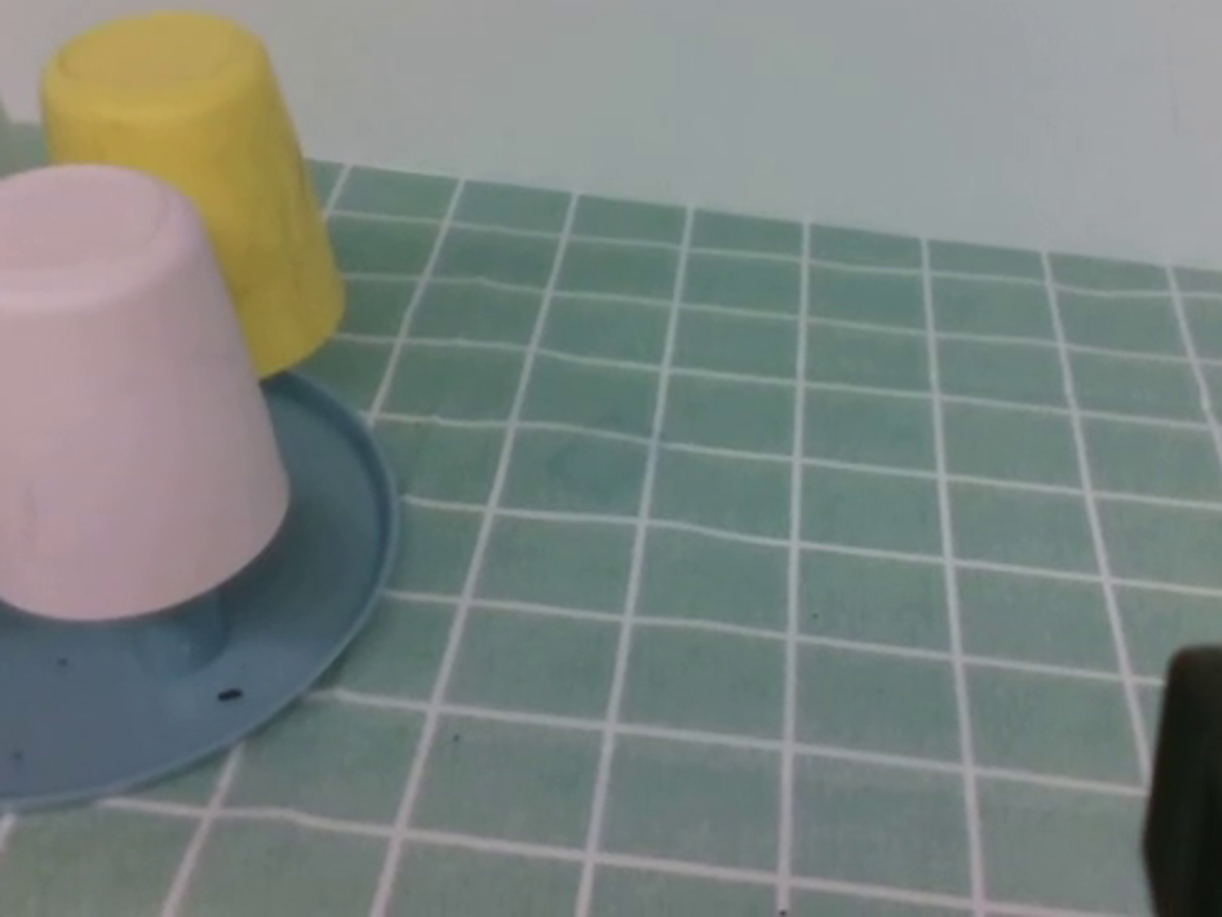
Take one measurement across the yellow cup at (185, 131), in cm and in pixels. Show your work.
Actual size ≈ 9.5 cm
Opposite edges: (87, 30), (341, 293)
Apparent size = √((341 - 87)² + (293 - 30)²) = 366 px
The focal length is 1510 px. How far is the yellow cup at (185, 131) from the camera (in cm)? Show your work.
Distance = focal length × actual size / apparent size = 1510 × 9.5 / 366 = 39.2 cm
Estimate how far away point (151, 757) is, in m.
0.38
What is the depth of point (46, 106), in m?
0.37
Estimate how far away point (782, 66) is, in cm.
54.9
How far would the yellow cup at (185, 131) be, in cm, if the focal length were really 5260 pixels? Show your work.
Distance = focal length × actual size / apparent size = 5260 × 9.5 / 366 = 136.5 cm
